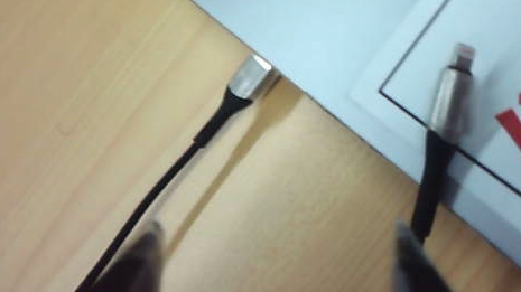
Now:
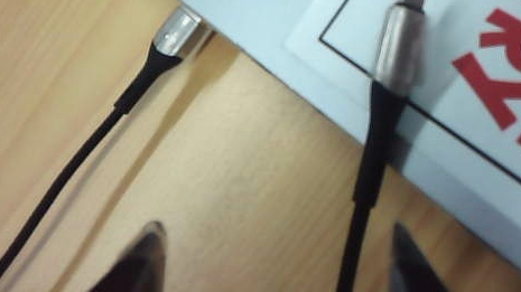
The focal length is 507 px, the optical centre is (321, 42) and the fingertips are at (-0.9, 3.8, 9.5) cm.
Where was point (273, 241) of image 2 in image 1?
[333, 264]
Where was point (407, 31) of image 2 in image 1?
[457, 90]
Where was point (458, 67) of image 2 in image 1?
[501, 121]
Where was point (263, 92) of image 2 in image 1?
[324, 131]
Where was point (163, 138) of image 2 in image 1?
[233, 169]
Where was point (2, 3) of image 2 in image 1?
[84, 44]
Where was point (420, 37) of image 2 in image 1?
[468, 94]
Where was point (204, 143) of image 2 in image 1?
[270, 175]
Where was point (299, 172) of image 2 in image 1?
[356, 204]
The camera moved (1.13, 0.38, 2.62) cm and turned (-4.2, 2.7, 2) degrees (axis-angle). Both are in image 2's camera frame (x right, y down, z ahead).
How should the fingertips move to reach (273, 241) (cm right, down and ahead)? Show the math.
In image 1: (333, 264)
Lens distortion: small
Corrected for the turn = (333, 264) rotated by (4.2, -2.7, -2) degrees = (316, 221)
Shift in x = 316 - 273 = 43 px
Pixels from centre = 316 - 321 = -5 px
Depth = (focal length * move right - pixels from centre * move ahead) / shift = (507 * 1.13 - (-5) * 2.62) / 43 = (572.91 - (-13.1)) / 43 = 586.01 / 43 = 13.6 cm
Right of the camera = (x - centre x) * depth / focal length = (273 - 321) * 13.6 / 507 = -1.3 cm
Down from the camera = (y - centre y) * depth / focal length = (241 - 42) * 13.6 / 507 = 5.3 cm
From the fingertips = (right, down, depth) - fingertips = (-1.3, 5.3, 13.6) - (-0.9, 3.8, 9.5) = (-0.4, 1.5, 4.1) cm
Is that point where the fingertips would close? no
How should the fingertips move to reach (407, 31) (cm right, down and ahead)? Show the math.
In image 1: (457, 90)
Lens distortion: small
Corrected for the turn = (457, 90) rotated by (4.2, -2.7, -2) degrees = (432, 48)
Shift in x = 432 - 407 = 25 px
Pixels from centre = 432 - 321 = 111 px
Depth = (focal length * move right - pixels from centre * move ahead) / shift = (507 * 1.13 - 111 * 2.62) / 25 = (572.91 - 290.82) / 25 = 282.09 / 25 = 11.3 cm
Right of the camera = (x - centre x) * depth / focal length = (407 - 321) * 11.3 / 507 = 1.9 cm
Down from the camera = (y - centre y) * depth / focal length = (31 - 42) * 11.3 / 507 = -0.2 cm
From the fingertips = (right, down, depth) - fingertips = (1.9, -0.2, 11.3) - (-0.9, 3.8, 9.5) = (2.8, -4.0, 1.8) cm
Is that point where the fingertips would close? no
